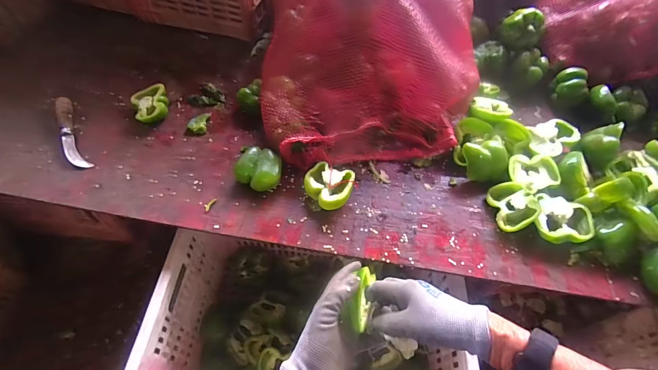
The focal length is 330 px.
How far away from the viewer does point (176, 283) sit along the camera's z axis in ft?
1.880

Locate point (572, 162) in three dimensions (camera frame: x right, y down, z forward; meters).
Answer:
(0.423, -0.039, 0.577)

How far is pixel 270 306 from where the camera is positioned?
2.423ft

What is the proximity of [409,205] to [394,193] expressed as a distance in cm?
3.7

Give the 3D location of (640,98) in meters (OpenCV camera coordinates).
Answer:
(0.657, -0.183, 0.702)

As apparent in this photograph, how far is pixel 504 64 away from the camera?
77.5 centimetres

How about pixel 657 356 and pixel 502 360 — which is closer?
pixel 502 360

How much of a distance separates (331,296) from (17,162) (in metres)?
0.632

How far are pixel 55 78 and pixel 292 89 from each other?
540 millimetres

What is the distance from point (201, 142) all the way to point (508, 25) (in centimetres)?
72.6

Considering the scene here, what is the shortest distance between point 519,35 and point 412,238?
1.823 feet

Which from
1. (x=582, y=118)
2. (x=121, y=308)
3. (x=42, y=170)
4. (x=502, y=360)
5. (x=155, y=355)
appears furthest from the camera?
(x=121, y=308)

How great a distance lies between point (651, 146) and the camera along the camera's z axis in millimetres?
616

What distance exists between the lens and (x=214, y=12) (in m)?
0.814

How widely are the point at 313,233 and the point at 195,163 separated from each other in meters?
0.261

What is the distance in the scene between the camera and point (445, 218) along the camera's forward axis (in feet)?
1.903

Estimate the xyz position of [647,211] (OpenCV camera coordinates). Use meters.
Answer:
(0.507, 0.042, 0.529)

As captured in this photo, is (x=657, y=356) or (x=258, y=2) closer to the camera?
(x=657, y=356)

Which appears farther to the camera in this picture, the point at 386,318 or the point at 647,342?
the point at 647,342

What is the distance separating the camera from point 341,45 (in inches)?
25.51

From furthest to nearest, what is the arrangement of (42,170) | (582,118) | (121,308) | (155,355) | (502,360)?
(121,308), (582,118), (42,170), (155,355), (502,360)

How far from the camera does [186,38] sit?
854 millimetres

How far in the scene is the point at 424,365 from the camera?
63.9 centimetres
